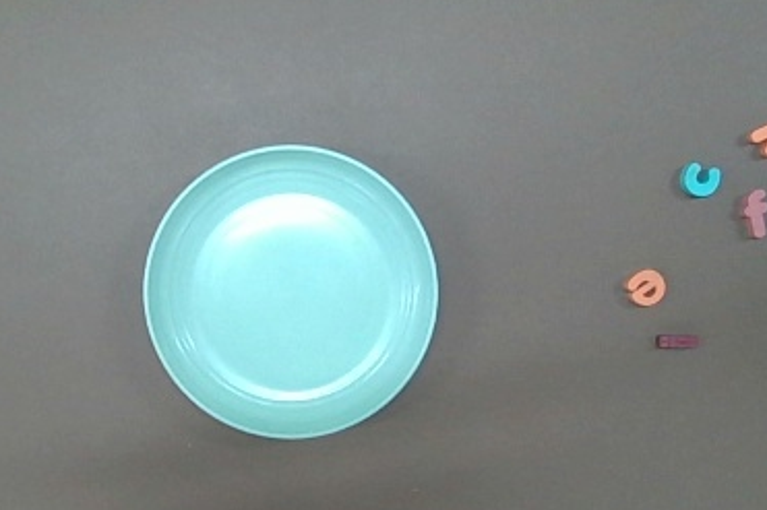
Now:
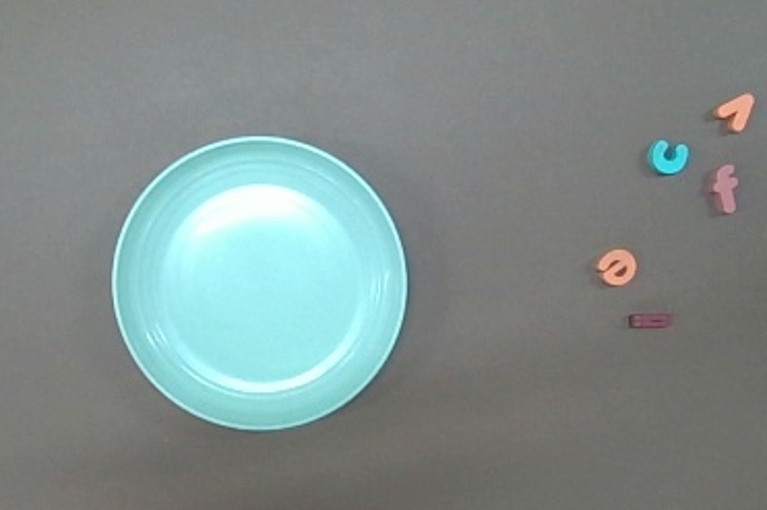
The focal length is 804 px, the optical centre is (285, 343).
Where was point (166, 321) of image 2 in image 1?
[195, 326]
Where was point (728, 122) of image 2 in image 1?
[761, 148]
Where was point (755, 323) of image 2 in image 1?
out of view
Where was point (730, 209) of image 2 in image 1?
[760, 234]
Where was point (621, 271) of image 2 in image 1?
[650, 292]
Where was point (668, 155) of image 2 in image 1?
[701, 178]
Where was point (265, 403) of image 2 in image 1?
[291, 412]
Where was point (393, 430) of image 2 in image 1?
[418, 443]
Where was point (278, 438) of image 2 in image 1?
[302, 447]
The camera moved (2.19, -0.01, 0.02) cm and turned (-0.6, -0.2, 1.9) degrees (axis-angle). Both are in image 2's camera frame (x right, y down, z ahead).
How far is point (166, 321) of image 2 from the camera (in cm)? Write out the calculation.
Same point in image 1: (195, 326)
Lens distortion: small
Without the rotation = (195, 326) rotated by (0.6, 0.2, -1.9) degrees = (197, 321)
Disparity in x = 197 - 166 = 31 px
Pixels from centre = 197 - 285 = -88 px
Depth = (focal length × move right - pixels from centre × move ahead) / disparity = (804 × 2.19 - (-88) × 0.02) / 31 = (1760.76 - (-1.76)) / 31 = 1762.52 / 31 = 56.9 cm
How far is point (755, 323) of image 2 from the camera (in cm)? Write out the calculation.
Same point in image 1: out of view, so can't triangulate
Estimated depth ≈ 57.1 cm
